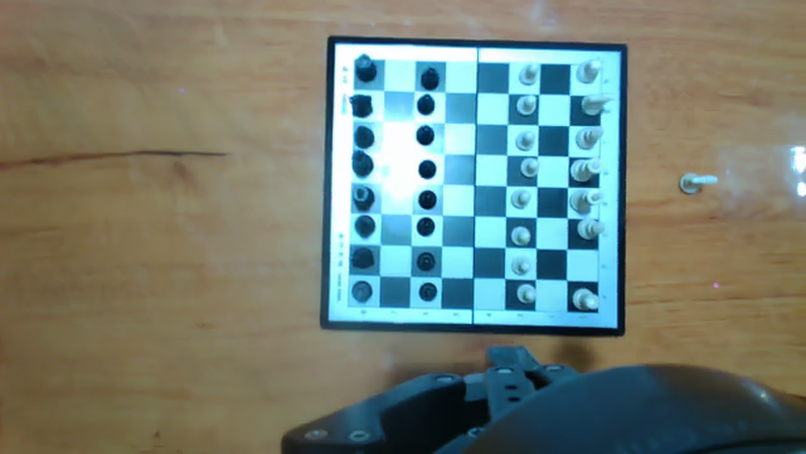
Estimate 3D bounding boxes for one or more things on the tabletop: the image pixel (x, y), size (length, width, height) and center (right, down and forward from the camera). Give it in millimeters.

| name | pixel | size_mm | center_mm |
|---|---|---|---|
| chessboard | [470, 186] | [219, 211, 28] | [52, -30, 416] |

